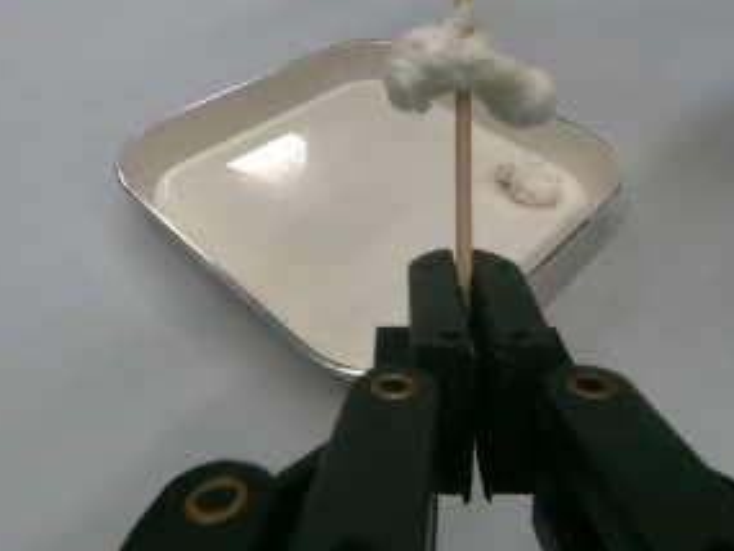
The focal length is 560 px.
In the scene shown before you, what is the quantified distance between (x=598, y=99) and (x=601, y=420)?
0.846ft

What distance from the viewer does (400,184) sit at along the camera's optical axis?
0.740 feet

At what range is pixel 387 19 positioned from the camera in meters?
0.33

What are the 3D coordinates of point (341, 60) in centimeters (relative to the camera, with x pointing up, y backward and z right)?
(10.4, -26.9, -1.2)

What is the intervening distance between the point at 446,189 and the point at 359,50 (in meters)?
0.10

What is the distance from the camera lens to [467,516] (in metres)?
0.14

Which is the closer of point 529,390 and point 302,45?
point 529,390

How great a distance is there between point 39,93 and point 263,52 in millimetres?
109

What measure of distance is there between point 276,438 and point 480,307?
0.09m

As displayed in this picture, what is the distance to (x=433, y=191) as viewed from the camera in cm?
22.3

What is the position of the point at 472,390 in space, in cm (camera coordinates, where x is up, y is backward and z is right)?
(-1.6, -7.7, 1.5)

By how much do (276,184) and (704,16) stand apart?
31.5 centimetres

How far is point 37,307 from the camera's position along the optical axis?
18.5 cm

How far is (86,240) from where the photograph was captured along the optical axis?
205mm

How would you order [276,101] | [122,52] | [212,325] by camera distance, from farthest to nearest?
1. [122,52]
2. [276,101]
3. [212,325]

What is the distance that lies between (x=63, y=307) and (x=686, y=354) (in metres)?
0.20

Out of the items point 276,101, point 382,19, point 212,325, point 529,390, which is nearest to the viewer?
point 529,390

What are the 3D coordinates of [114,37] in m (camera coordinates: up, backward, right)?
(0.129, -0.308, -0.136)

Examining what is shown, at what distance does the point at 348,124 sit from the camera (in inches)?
9.94

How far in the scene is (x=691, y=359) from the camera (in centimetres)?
17.4

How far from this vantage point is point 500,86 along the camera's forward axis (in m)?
0.10

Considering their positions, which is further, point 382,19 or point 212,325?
point 382,19

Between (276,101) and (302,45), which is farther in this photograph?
(302,45)
